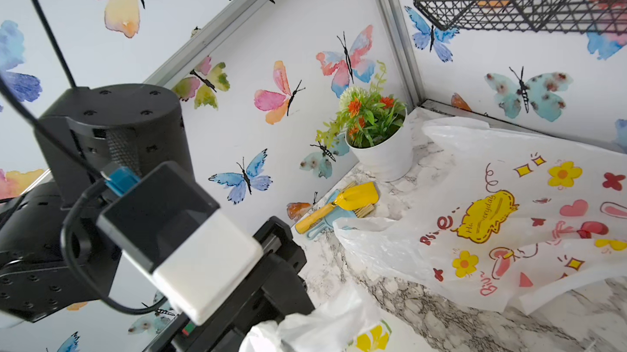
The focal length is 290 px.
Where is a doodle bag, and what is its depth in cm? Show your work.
Pixel: (546, 215)
Edges: (522, 310), (561, 139)
Span in pixels = √((561 − 522)² + (310 − 139)²) = 175 px
Real span ≈ 24.5 cm
Distance = focal length × real span ÷ span in pixels = 290 × 24.5 ÷ 175 = 40.6 cm
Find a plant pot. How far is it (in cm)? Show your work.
Pixel: (387, 159)
Edges: (360, 161), (411, 149)
Span in pixels = √((411 − 360)² + (161 − 149)²) = 52 px
Real span ≈ 10.4 cm
Distance = focal length × real span ÷ span in pixels = 290 × 10.4 ÷ 52 = 58.0 cm
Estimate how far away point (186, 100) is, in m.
0.556
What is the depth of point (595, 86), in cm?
41.8
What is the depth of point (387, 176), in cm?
61.5
